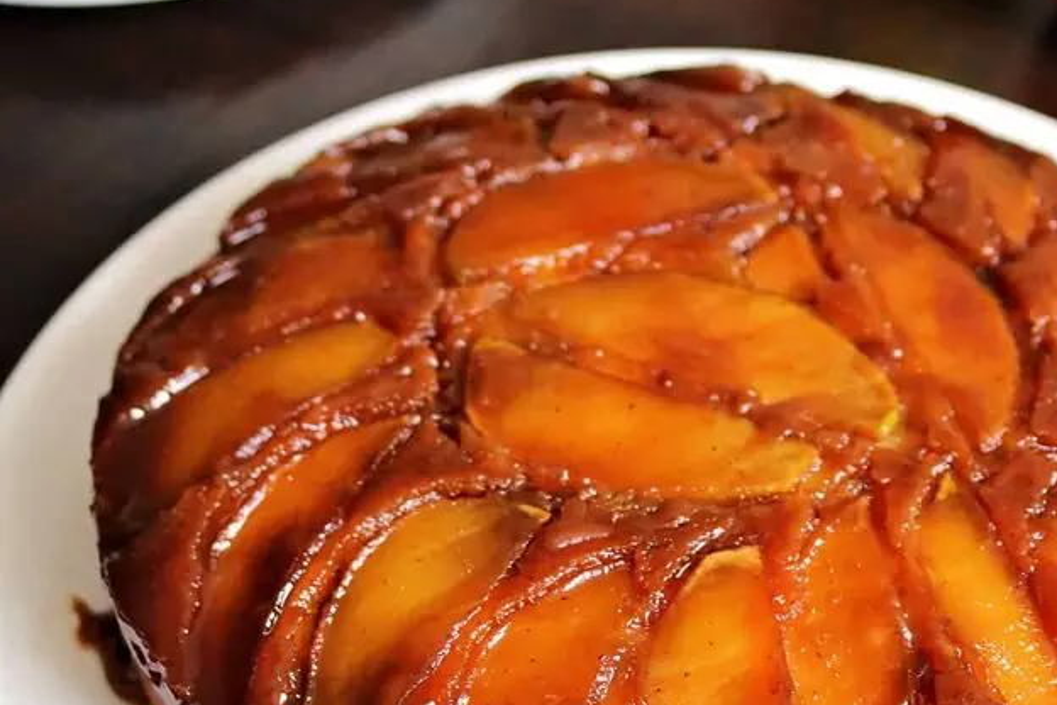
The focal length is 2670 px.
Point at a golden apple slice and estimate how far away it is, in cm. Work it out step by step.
Location: (710, 344)
Edge pixels: (522, 300), (891, 388)
Size in the image = √((891 - 522)² + (388 - 300)²) = 379 px
True size ≈ 8.0 cm
Depth = focal length × true size / size in the image = 2670 × 8.0 / 379 = 56.4 cm
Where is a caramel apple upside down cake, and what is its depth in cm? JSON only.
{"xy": [685, 539], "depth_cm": 52.5}
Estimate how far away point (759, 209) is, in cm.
59.3
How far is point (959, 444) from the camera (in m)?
0.547
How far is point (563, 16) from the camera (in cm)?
74.7
